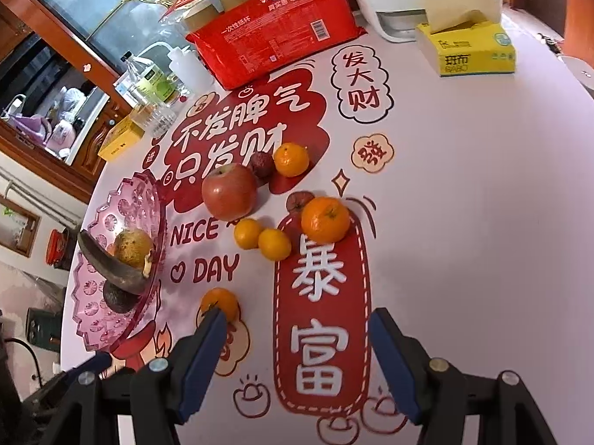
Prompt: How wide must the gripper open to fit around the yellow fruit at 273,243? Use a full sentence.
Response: The width across the yellow fruit at 273,243 works out to 1.3 inches.

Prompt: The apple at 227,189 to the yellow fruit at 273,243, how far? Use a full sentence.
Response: The distance of the apple at 227,189 from the yellow fruit at 273,243 is about 3.2 inches.

